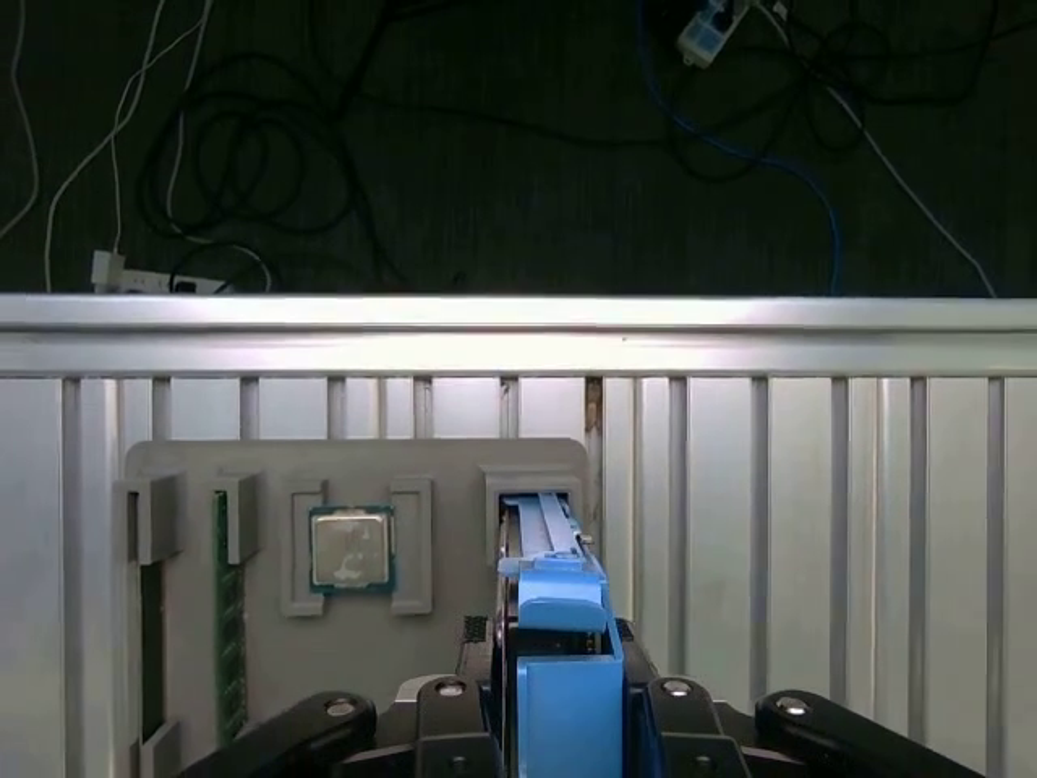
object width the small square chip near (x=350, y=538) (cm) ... 3
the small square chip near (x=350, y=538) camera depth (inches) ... 11
